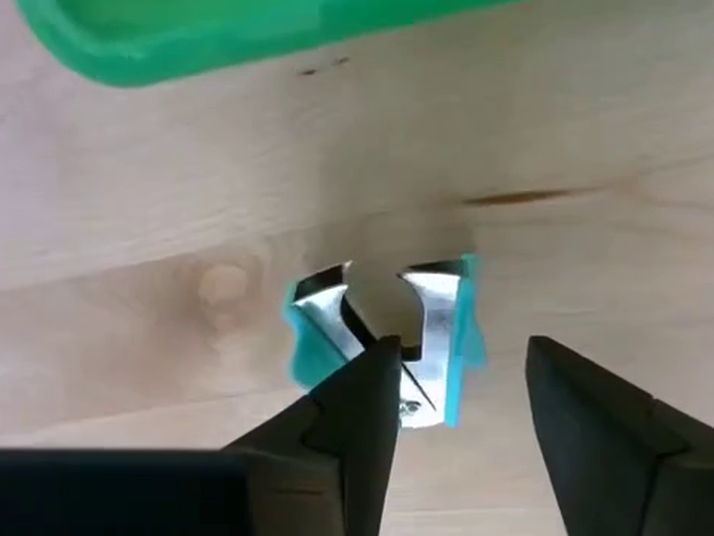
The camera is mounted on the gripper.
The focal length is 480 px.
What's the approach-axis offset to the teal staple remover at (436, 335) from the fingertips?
approx. 13 millimetres

